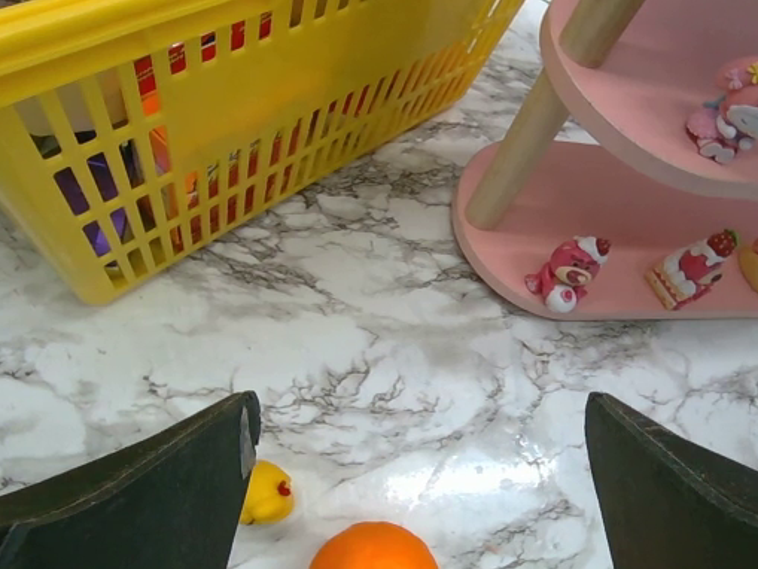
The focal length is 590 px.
(1) Which direction should a lid resting on the red toy at (575, 264) be shifted in the image to cover the small yellow duck toy at (270, 502) instead, right or left?
(a) left
(b) right
Solution: a
(2) Would light from a torch held at the small yellow duck toy at (270, 502) have to travel right or left across the picture to reach the red toy at (575, 264)?
(a) right
(b) left
Solution: a
(3) Before grasping, the arm should get the yellow basket at (148, 107) into the image centre. Should the camera yaw left or right?
(a) left
(b) right
Solution: a
